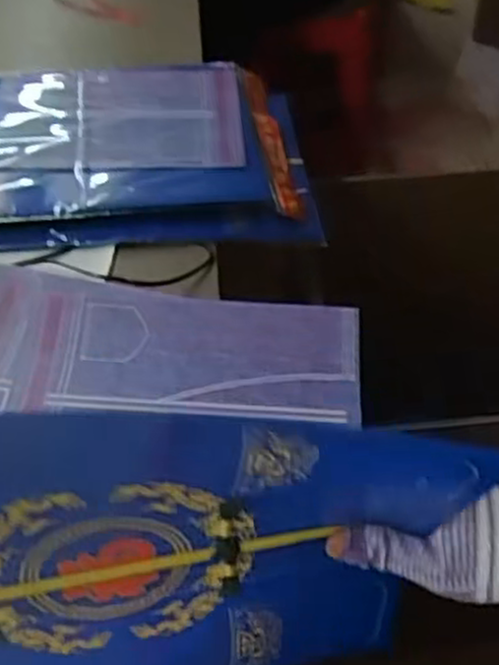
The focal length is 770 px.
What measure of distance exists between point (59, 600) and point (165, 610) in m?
0.061

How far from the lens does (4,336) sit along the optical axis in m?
0.665

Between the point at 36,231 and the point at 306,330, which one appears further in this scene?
the point at 36,231

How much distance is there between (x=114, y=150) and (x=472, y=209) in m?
0.557

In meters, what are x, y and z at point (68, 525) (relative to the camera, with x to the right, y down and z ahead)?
(-0.082, 0.087, 0.349)

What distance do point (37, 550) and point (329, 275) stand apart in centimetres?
92.3

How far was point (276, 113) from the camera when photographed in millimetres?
991

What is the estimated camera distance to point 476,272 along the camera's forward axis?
1278mm

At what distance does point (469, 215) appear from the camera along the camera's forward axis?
3.787 feet

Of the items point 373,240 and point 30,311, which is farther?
point 373,240

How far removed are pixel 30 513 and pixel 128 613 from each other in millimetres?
108

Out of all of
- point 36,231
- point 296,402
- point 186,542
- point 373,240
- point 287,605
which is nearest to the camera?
point 186,542

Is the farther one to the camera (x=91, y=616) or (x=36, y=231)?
(x=36, y=231)

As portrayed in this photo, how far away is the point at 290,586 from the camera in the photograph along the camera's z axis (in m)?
0.429

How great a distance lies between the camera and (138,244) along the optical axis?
31.35 inches

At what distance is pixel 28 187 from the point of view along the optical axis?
31.90 inches

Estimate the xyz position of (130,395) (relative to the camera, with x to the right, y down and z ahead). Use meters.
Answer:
(-0.097, 0.052, 0.631)

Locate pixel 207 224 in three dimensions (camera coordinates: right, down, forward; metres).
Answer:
(-0.044, -0.112, 0.808)

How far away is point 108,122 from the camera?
0.906 meters

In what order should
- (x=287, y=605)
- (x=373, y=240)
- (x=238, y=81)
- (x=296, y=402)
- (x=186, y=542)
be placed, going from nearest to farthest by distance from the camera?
(x=186, y=542) → (x=287, y=605) → (x=296, y=402) → (x=238, y=81) → (x=373, y=240)

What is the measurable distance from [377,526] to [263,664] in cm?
14.1

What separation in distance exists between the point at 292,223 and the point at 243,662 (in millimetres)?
478

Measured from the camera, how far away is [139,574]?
1.283 ft
